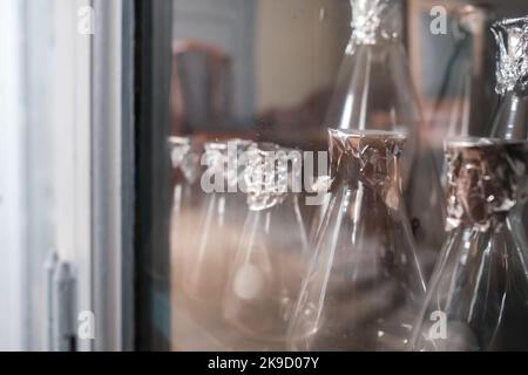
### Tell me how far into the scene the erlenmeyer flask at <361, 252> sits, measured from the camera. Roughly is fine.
65 cm

